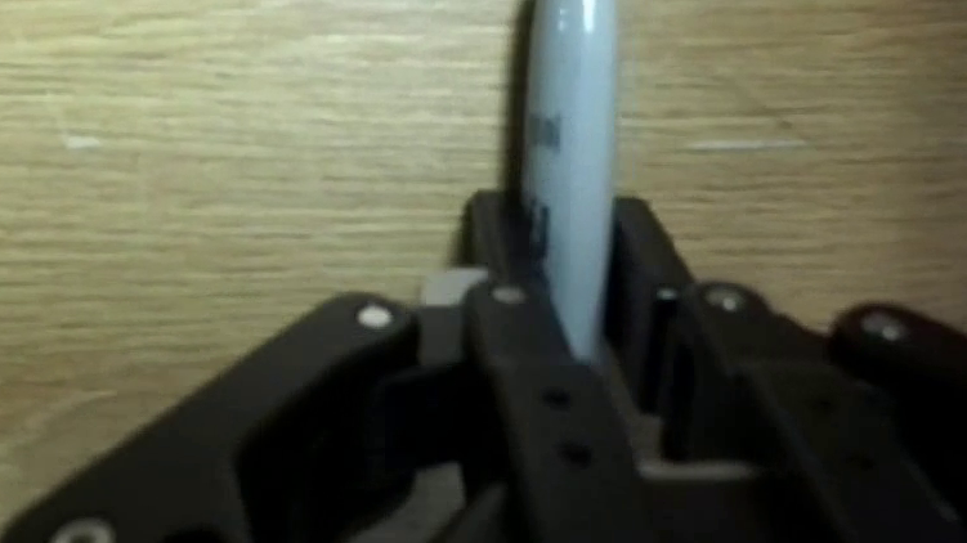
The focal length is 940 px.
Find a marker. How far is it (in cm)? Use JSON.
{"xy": [571, 93], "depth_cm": 15.5}
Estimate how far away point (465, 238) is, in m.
0.184
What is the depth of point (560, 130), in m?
0.155
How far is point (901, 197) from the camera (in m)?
0.188
